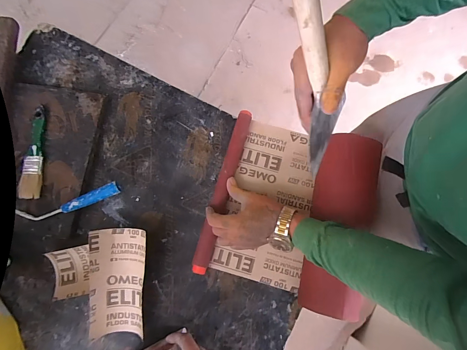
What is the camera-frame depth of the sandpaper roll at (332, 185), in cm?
51.5
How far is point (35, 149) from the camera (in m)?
0.546
